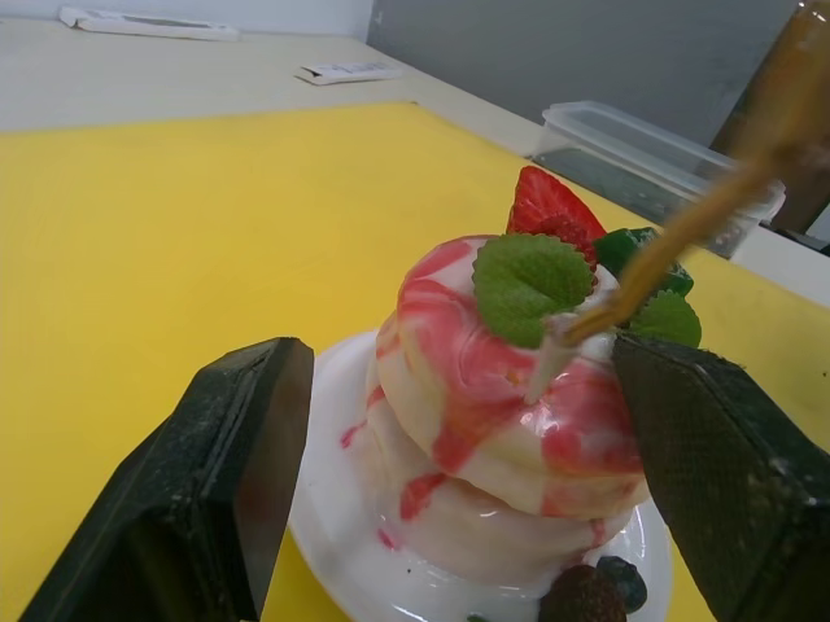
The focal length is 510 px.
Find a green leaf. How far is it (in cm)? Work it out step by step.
Location: (528, 277)
Edges: (485, 323), (562, 242)
Size in the image = sqrt((562 - 485)^2 + (323 - 242)^2) = 112 px
Real size: about 2.2 cm
Distance from the camera = focal length * real size / size in the image = 510 * 2.2 / 112 = 10.0 cm
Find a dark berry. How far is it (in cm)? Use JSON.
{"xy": [620, 573], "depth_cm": 13.3}
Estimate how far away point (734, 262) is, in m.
0.434
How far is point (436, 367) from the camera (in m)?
0.110
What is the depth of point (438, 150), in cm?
43.2
